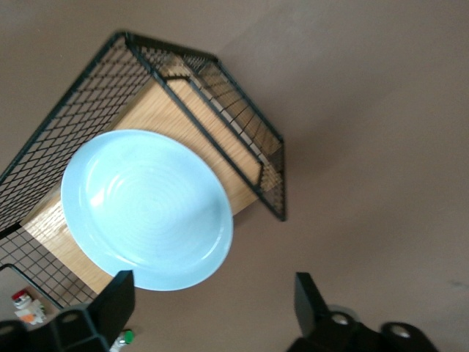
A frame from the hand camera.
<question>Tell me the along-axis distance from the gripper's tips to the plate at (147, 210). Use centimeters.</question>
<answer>12.7</answer>
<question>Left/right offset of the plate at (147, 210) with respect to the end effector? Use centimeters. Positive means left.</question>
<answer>7.8</answer>
